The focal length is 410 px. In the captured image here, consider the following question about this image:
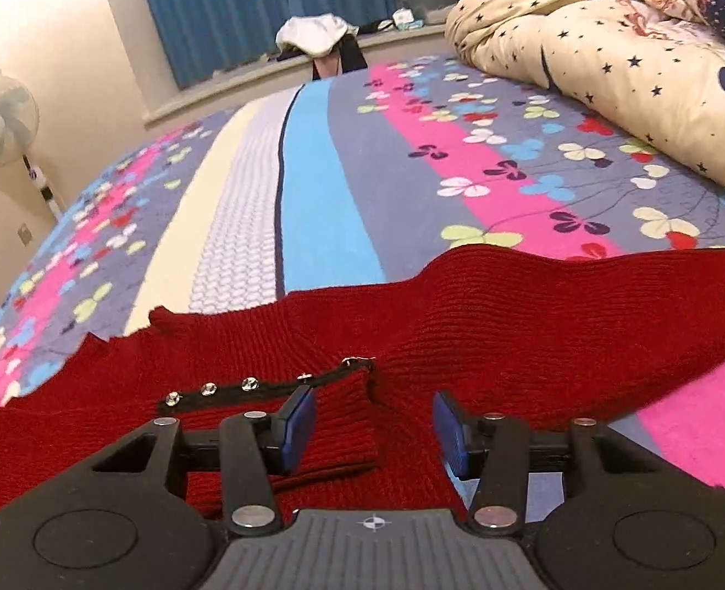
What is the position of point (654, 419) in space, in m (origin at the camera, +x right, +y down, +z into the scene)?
(0.187, 0.079, 0.207)

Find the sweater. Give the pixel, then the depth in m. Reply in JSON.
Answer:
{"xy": [490, 328], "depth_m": 0.266}

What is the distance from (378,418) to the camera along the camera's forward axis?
0.241 m

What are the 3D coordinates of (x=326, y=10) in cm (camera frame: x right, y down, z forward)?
(-22.4, -164.1, 196.6)

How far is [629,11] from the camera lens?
60.5 centimetres

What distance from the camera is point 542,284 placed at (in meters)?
0.287

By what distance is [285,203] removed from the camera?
0.558 meters

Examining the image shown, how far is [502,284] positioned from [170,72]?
255.0 cm

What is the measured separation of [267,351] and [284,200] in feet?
1.019

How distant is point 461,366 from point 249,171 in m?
0.590

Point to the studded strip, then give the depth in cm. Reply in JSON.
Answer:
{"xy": [248, 384], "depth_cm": 27.6}

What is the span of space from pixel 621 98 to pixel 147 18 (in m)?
2.432

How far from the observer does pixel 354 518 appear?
0.057 metres

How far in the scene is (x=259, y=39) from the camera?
202.0 centimetres

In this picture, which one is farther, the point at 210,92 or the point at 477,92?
the point at 210,92

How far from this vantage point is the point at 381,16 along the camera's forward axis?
6.592 feet

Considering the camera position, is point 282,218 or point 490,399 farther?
point 282,218

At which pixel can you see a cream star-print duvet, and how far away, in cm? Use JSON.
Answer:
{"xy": [654, 75], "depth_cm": 42.8}

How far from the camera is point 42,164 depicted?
4.899 ft
